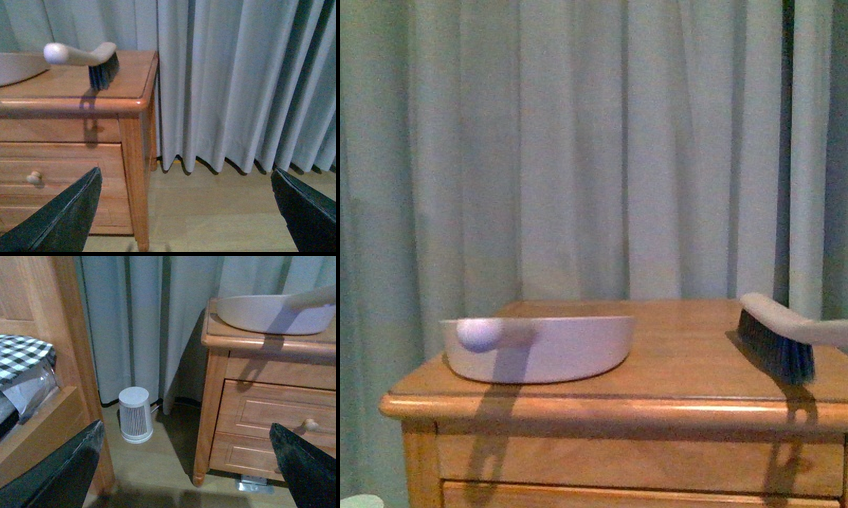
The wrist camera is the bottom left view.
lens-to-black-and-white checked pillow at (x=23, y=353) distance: 32.2 centimeters
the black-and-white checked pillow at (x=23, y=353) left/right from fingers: Left: 23.1 centimeters
